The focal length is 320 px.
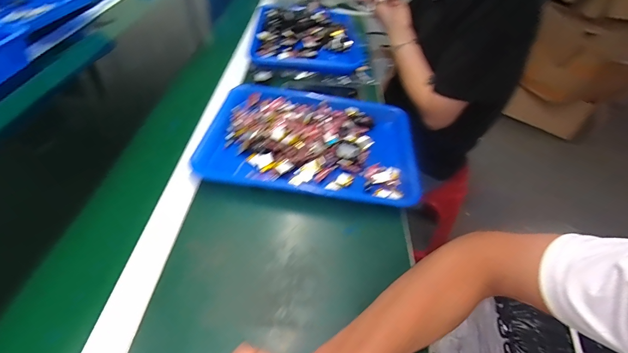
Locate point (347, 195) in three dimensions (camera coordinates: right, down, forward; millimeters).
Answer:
(48, 28, 454)

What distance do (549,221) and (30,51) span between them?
5.998 ft

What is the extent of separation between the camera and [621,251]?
25.5cm

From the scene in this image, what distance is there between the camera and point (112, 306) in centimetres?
32.7

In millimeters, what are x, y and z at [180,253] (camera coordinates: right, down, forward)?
(-159, 91, 380)

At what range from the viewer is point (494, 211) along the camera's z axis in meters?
1.41

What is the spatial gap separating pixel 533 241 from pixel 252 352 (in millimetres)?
302

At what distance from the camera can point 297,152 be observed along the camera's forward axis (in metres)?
0.50

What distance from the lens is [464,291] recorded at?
1.080 ft

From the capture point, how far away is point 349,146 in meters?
0.52

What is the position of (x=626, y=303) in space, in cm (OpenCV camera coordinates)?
(23.0, 9.3, 23.5)

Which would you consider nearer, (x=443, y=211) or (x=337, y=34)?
(x=337, y=34)

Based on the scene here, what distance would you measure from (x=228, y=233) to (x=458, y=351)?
0.68 meters

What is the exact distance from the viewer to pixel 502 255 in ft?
1.12

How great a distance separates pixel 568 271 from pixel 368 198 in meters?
0.23

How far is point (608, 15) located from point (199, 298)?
6.202 feet

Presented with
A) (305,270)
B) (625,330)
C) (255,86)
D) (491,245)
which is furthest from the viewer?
(255,86)

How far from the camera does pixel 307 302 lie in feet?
1.18

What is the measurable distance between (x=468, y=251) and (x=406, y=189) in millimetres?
141

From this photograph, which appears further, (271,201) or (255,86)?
(255,86)

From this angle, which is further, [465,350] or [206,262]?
[465,350]

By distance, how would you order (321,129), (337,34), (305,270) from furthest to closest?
(337,34) > (321,129) > (305,270)

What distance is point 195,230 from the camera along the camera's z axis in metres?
0.40
